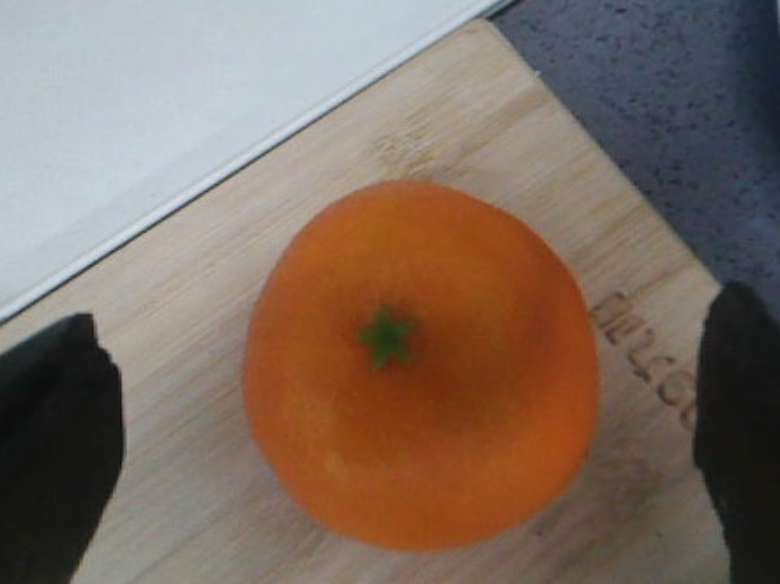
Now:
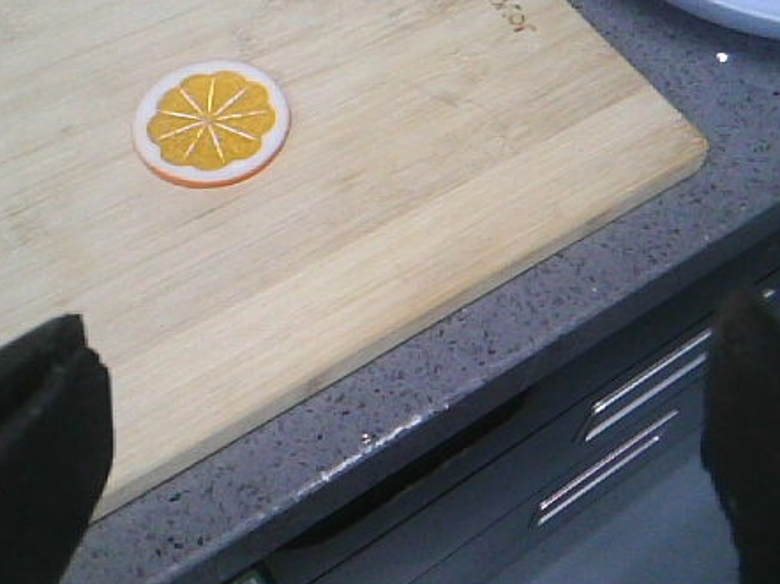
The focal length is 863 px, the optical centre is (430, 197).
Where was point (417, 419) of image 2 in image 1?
out of view
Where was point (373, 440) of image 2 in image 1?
out of view
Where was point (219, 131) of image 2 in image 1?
out of view
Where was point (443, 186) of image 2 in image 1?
out of view
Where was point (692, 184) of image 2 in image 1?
out of view
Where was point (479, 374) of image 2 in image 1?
out of view
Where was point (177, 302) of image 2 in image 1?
out of view
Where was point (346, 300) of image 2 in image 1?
out of view
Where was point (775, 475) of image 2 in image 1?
on the gripper
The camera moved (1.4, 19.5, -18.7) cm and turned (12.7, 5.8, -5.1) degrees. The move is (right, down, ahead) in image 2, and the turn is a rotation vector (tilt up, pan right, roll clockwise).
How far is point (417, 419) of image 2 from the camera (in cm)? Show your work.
Same point in image 1: out of view, so can't triangulate
Depth by eye ≈ 28.7 cm
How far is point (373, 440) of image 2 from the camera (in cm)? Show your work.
Same point in image 1: out of view, so can't triangulate
Depth by eye ≈ 28.2 cm
